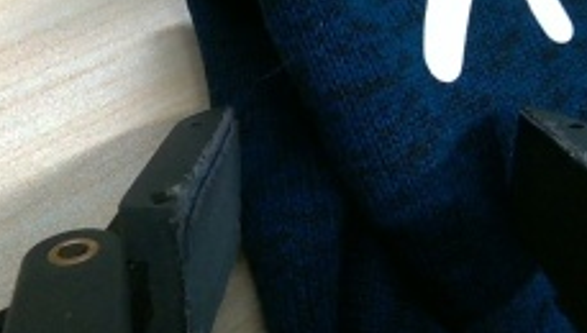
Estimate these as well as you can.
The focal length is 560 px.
In this picture, how far from the camera is the spot at pixel (355,16)?
Answer:
91 millimeters.
Depth to the spot at pixel (278,108), please.
Answer:
94 millimeters.
Depth to the spot at pixel (24,1), please.
Answer:
112 millimeters.
Between the spot at pixel (472,16) and the spot at pixel (355,16), how far is it?
Answer:
28 millimeters.
Give the depth of the spot at pixel (267,224) relative to the camera.
Answer:
98 millimeters.
depth of the spot at pixel (508,316)
Answer:
89 millimeters.
